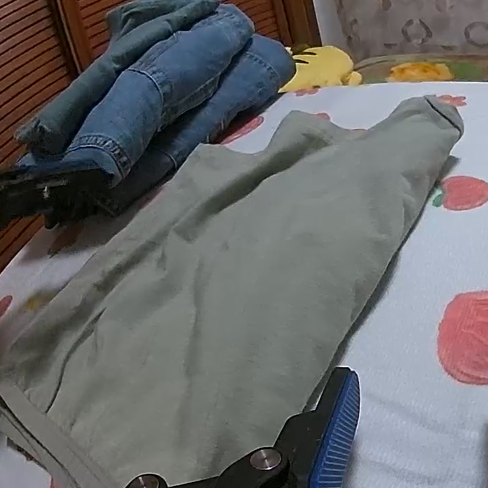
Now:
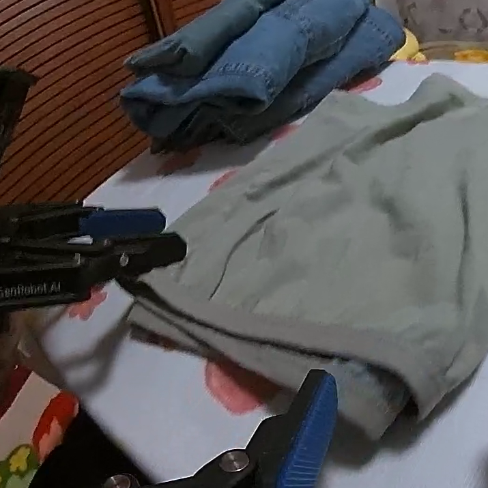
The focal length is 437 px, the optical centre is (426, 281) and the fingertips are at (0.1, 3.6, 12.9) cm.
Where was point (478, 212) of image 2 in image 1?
[272, 305]
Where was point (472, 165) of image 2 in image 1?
[287, 232]
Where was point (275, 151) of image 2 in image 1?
[134, 224]
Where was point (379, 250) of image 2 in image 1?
[174, 360]
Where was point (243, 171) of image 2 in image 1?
[101, 253]
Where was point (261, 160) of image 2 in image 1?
[119, 237]
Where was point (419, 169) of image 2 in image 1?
[236, 248]
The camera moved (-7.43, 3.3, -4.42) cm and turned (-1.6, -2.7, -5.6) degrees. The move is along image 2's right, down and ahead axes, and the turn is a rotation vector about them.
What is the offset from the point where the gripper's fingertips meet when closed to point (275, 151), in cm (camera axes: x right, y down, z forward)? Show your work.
In image 1: (134, 224)
Lens distortion: too large to triangulate
Depth by eye ≈ 30.9 cm
Right of the camera ≈ -11.5 cm
Down from the camera ≈ -10.0 cm
Offset = (right, down, depth) − fingertips = (-11.5, -10.0, 30.9) − (0.1, 3.6, 12.9) = (-11.6, -13.6, 18.0) cm
Would the fingertips close on that exact spot? no
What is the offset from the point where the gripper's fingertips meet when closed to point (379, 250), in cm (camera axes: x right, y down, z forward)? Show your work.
In image 1: (174, 360)
Lens distortion: too large to triangulate
Depth by eye ≈ 20.1 cm
Right of the camera = (x − centre x) × depth / focal length = (379 − 426) × 20.1 / 437 = -2.2 cm
Down from the camera = (y − centre y) × depth / focal length = (250 − 281) × 20.1 / 437 = -1.4 cm
Offset = (right, down, depth) − fingertips = (-2.2, -1.4, 20.1) − (0.1, 3.6, 12.9) = (-2.3, -5.0, 7.2) cm
Would the fingertips close on that exact spot? no
